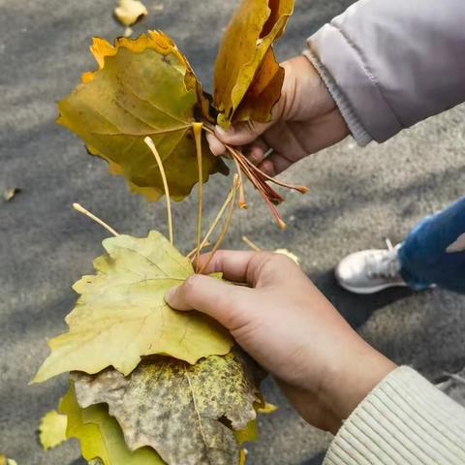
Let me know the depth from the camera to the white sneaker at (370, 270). roughly 7.4 feet
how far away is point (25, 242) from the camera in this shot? roughly 7.6 feet
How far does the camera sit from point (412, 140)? roughly 8.2 feet
